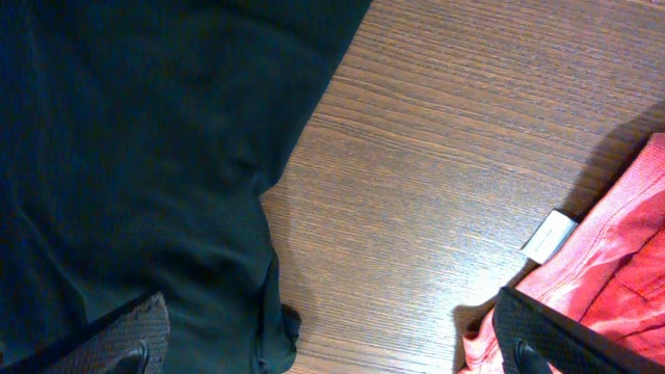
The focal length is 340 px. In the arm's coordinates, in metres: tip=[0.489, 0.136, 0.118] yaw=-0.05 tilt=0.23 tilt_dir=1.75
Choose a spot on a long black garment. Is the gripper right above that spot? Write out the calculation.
Long black garment: pixel (162, 94)
Spot straight below the gripper: (342, 196)
Offset right in the image ≈ -0.105 m
Offset up in the image ≈ 0.062 m
Image right, in the arm's axes = (cos(yaw), sin(yaw)) = (cos(-0.05), sin(-0.05)) = (0.999, -0.050)
Image up, in the arm's axes = (-sin(yaw), cos(yaw)) = (0.050, 0.999)
Move = offset right × image right + offset up × image up = -0.105 × (0.999, -0.050) + 0.062 × (0.050, 0.999) = (-0.102, 0.067) m
Goal = tip + move = (0.489, 0.136) + (-0.102, 0.067) = (0.387, 0.203) m
Length of the move = √((-0.102)² + 0.067²) = 0.122 m
Lined up (within 0.02 m)? 0.122 ≥ 0.02, so no
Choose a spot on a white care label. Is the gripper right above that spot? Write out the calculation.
White care label: pixel (557, 226)
Spot straight below the gripper: (342, 196)
Offset right in the image ≈ 0.137 m
Offset up in the image ≈ -0.017 m
Image right, in the arm's axes = (cos(yaw), sin(yaw)) = (cos(-0.05), sin(-0.05)) = (0.999, -0.050)
Image up, in the arm's axes = (-sin(yaw), cos(yaw)) = (0.050, 0.999)
Move = offset right × image right + offset up × image up = 0.137 × (0.999, -0.050) + (-0.017) × (0.050, 0.999) = (0.136, -0.024) m
Goal = tip + move = (0.489, 0.136) + (0.136, -0.024) = (0.625, 0.112) m
Length of the move = √(0.136² + (-0.024)²) = 0.138 m
Lined up (within 0.02 m)? 0.138 ≥ 0.02, so no
